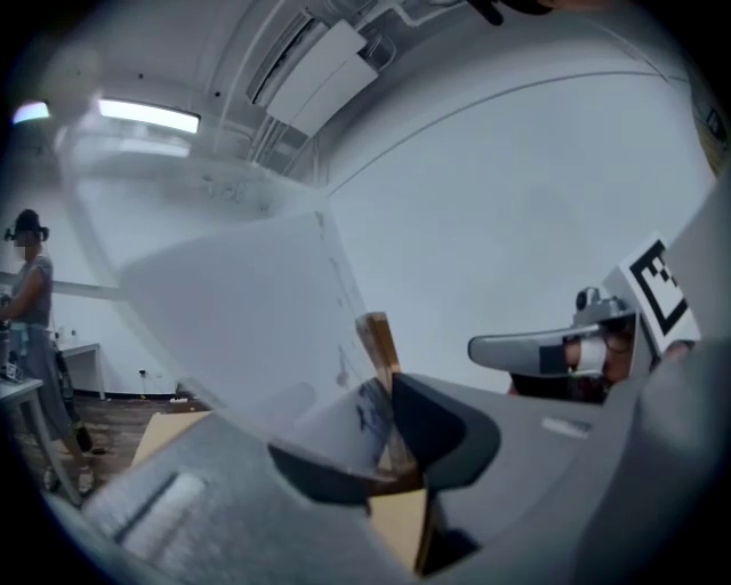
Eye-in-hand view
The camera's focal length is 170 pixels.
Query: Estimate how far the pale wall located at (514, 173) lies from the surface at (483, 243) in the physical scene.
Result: Estimated: 30.8 cm.
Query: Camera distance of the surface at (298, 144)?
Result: Looks like 156.9 cm.
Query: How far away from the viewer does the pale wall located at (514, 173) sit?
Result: That's 44.3 cm.
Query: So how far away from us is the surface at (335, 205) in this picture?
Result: 117.8 cm.
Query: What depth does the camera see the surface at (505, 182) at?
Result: Somewhere near 47.1 cm.
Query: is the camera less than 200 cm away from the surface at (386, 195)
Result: Yes
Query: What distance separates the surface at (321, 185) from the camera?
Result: About 139.1 cm.
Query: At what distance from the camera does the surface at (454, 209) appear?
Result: The depth is 61.0 cm.
